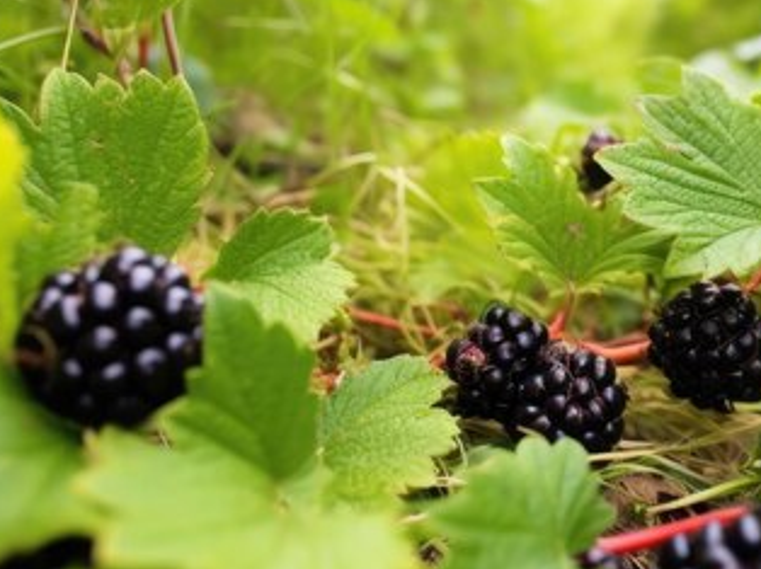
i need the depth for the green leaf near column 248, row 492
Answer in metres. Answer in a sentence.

Relative to the camera, the green leaf near column 248, row 492 sits at a depth of 0.115 metres.

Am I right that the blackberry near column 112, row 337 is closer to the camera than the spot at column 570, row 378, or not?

Yes

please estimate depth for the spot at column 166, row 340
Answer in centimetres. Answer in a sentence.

The z-distance from the camera to the spot at column 166, row 340 is 12.3 centimetres.

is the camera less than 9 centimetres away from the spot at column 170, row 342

No

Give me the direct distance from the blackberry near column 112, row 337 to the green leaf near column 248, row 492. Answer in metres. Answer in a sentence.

Going straight from the blackberry near column 112, row 337 to the green leaf near column 248, row 492 covers 0.025 metres.

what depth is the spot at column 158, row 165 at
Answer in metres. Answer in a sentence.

The distance from the camera to the spot at column 158, row 165 is 0.151 metres.

